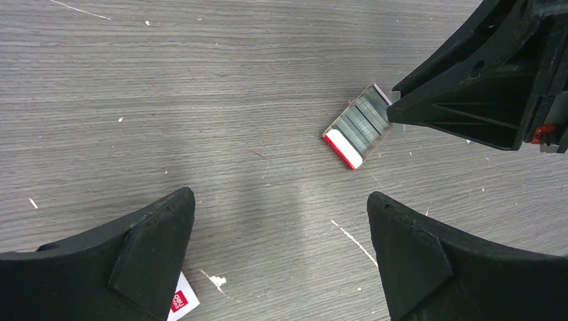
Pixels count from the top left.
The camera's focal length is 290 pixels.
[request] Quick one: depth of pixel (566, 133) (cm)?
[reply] 14
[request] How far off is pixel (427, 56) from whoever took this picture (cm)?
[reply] 29
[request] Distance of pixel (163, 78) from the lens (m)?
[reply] 0.20
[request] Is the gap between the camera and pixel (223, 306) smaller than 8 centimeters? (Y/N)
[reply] N
